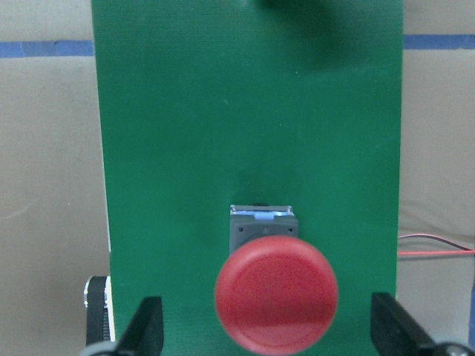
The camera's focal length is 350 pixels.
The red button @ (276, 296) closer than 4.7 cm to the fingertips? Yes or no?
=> Yes.
